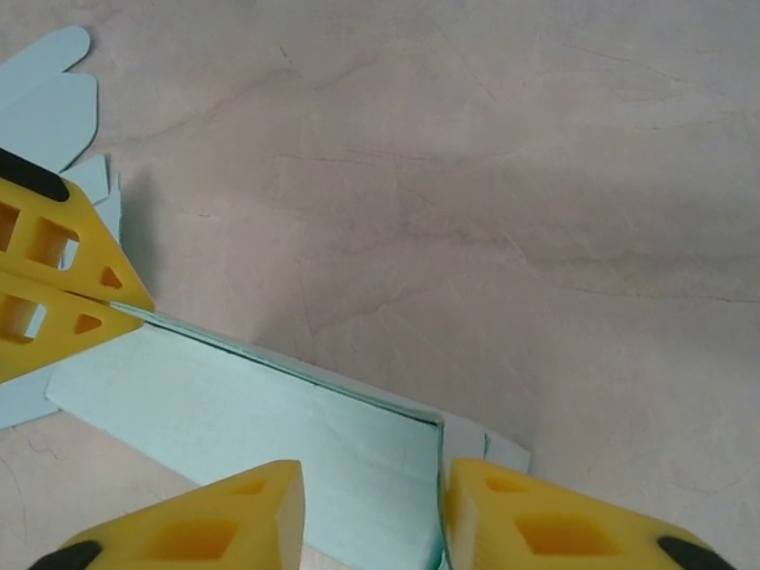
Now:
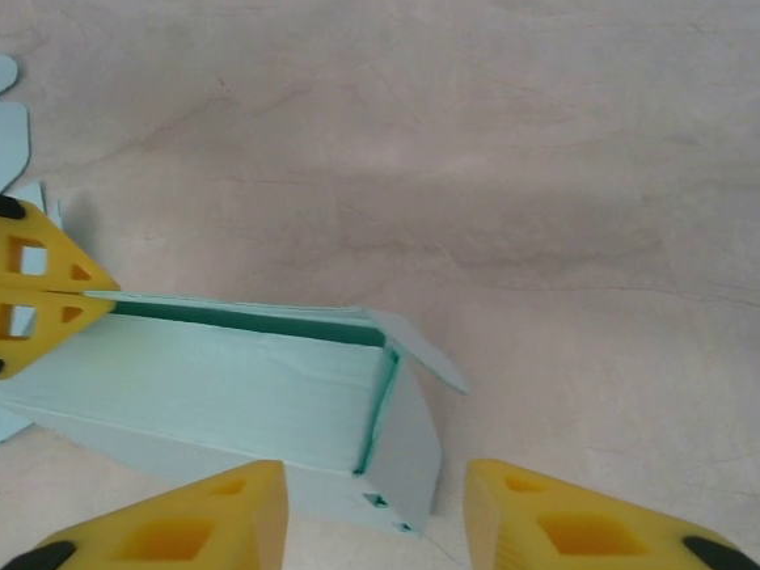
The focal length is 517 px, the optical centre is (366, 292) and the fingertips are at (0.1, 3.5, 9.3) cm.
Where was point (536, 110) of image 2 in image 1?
[634, 85]
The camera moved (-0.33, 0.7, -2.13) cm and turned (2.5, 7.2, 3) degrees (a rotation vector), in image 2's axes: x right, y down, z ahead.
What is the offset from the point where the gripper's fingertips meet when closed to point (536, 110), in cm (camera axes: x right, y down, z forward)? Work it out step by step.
In image 1: (634, 85)
Lens distortion: small
Corrected for the turn = (634, 85) rotated by (-2.5, -7.2, -3) degrees = (543, 110)
Shift in x = 543 - 536 = 7 px, too small to triangulate
Depth by eye ≈ 26.7 cm
Right of the camera ≈ 8.9 cm
Down from the camera ≈ -9.5 cm
Offset = (right, down, depth) - fingertips = (8.9, -9.5, 26.7) - (0.1, 3.5, 9.3) = (8.8, -13.0, 17.4) cm
Between the fingers? no
